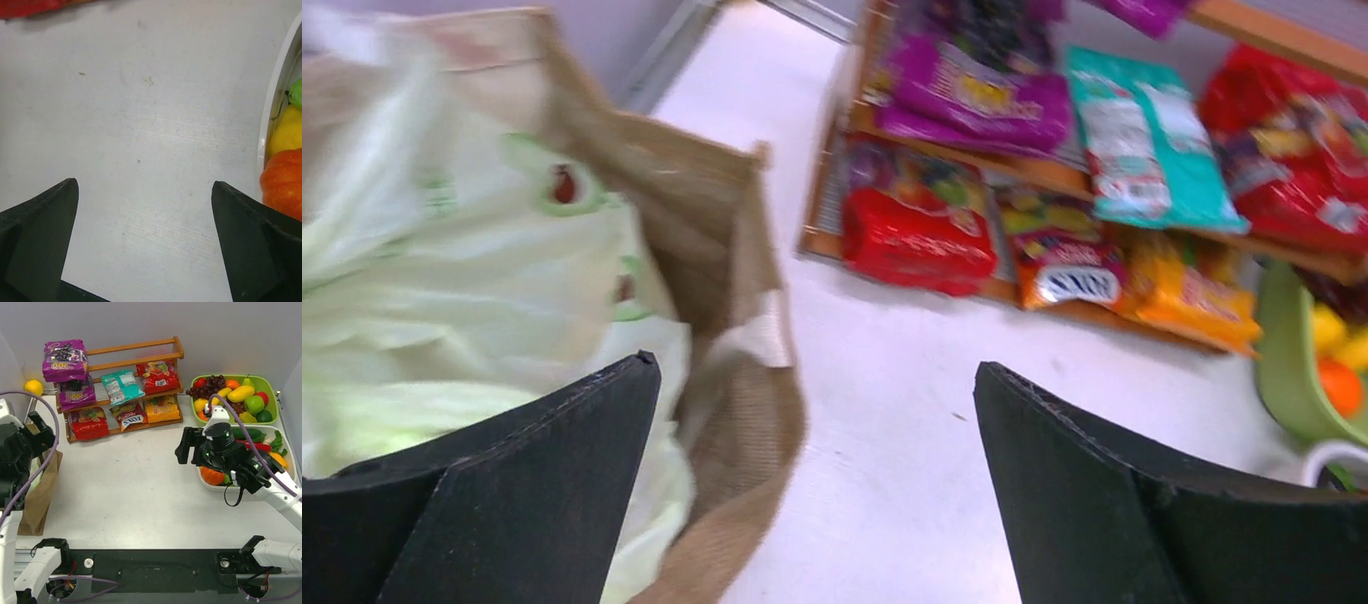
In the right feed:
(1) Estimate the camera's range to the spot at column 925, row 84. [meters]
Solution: It's roughly 0.353 m from the lens.
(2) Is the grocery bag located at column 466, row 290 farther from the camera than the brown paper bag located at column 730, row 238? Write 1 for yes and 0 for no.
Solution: 0
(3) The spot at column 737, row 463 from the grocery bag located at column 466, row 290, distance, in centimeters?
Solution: 14.9 cm or so.
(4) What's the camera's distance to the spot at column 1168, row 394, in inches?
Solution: Close to 23.1 in.
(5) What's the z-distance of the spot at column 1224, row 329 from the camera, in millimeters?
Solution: About 538 mm.
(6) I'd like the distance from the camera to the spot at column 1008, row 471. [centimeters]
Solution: Its depth is about 12.2 cm.
